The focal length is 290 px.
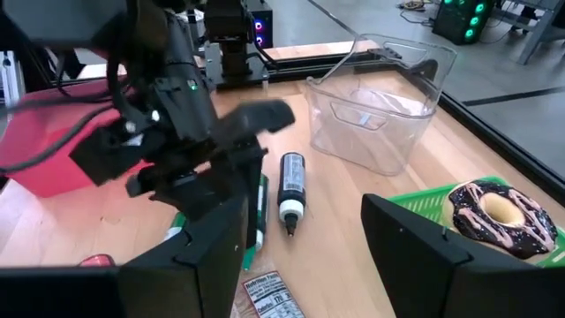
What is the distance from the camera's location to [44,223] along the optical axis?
0.343 m

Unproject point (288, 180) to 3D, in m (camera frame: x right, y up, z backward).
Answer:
(0.009, -0.029, -0.351)

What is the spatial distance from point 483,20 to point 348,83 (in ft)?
10.505

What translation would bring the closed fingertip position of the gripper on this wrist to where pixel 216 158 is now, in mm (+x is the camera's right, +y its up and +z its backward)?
(-58, 17, -104)

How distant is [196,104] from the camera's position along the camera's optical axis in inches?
8.61

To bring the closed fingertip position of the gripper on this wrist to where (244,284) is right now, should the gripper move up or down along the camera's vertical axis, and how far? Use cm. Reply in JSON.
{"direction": "down", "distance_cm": 10.2}

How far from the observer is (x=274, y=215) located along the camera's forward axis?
35.3cm

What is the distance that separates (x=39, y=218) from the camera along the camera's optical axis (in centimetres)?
34.7

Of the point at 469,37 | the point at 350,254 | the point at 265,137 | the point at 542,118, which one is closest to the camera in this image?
the point at 350,254

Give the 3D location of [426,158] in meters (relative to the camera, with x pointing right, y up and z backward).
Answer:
(0.219, -0.003, -0.430)

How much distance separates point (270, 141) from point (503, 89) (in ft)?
8.708

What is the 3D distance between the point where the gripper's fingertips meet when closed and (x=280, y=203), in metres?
0.229

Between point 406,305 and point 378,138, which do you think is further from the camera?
point 378,138

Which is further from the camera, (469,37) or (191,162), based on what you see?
(469,37)

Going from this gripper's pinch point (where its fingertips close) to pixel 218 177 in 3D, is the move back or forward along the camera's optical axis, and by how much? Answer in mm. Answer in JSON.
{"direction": "forward", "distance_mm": 111}

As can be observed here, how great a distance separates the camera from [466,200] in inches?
10.06

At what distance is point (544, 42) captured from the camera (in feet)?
9.659

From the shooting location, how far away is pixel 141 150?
18.5cm

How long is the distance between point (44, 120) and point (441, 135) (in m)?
0.651

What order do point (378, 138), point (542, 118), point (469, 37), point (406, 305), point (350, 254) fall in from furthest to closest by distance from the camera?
point (469, 37) > point (542, 118) > point (378, 138) > point (350, 254) > point (406, 305)

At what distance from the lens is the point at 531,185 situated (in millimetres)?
386

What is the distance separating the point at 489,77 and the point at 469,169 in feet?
8.740

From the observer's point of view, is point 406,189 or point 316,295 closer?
point 316,295

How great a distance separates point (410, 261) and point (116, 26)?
18.5 centimetres

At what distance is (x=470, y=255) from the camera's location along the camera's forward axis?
61mm

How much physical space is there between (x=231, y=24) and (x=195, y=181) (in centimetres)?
37.1

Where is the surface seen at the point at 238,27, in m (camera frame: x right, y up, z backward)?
(-0.075, 0.229, -0.507)
